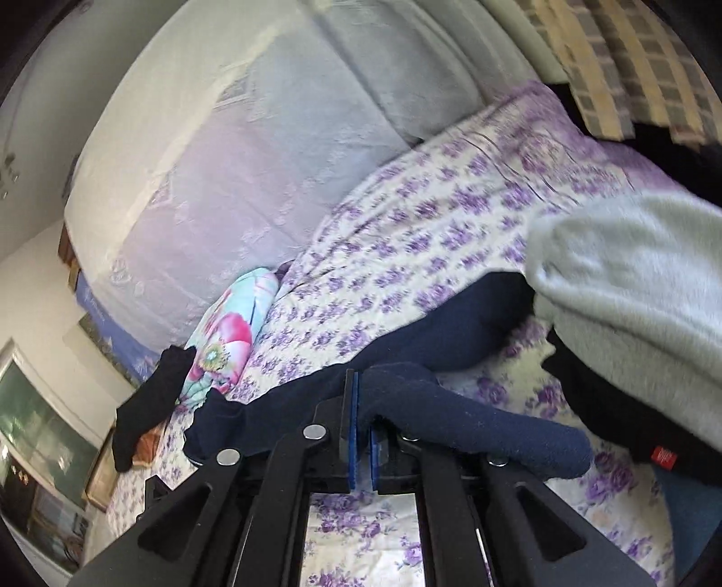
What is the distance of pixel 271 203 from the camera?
0.753 m

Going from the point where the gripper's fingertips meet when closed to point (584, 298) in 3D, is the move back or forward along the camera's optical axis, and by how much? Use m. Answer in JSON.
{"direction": "forward", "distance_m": 0.021}

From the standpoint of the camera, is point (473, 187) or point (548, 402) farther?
point (473, 187)

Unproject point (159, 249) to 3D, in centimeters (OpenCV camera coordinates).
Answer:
(-75.7, -22.1, 82.1)

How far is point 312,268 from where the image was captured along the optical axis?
0.750 metres

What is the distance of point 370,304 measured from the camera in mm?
527

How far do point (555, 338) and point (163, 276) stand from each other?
1185 millimetres

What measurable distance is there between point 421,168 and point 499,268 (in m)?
0.348

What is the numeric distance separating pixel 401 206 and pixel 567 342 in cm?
49.3

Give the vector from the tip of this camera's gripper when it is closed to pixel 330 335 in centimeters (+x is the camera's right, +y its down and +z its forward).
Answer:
(-6.3, 1.7, 40.6)

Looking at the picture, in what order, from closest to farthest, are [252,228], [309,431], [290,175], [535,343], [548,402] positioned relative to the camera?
[309,431] → [548,402] → [535,343] → [290,175] → [252,228]

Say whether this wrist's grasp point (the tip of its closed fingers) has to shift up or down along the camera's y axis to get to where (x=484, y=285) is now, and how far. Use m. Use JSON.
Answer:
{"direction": "up", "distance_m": 0.061}

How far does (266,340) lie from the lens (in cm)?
72.4

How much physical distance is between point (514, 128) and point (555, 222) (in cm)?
42.6

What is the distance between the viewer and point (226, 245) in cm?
83.1

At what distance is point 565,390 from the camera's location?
19.2 cm

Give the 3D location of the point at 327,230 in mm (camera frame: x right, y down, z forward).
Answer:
(-95, -209, 727)

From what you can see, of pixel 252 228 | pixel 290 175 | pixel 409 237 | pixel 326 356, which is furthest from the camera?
pixel 252 228

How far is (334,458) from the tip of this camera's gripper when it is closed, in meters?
0.057

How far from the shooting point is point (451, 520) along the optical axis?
46 mm

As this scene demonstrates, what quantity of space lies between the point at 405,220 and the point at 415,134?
0.782ft

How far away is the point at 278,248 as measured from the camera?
84.5cm

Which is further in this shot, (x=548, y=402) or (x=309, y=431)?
(x=548, y=402)

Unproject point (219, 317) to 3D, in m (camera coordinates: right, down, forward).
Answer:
(-0.426, 0.027, 0.751)

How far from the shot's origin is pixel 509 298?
255 mm

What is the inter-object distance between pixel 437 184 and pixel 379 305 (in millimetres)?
298
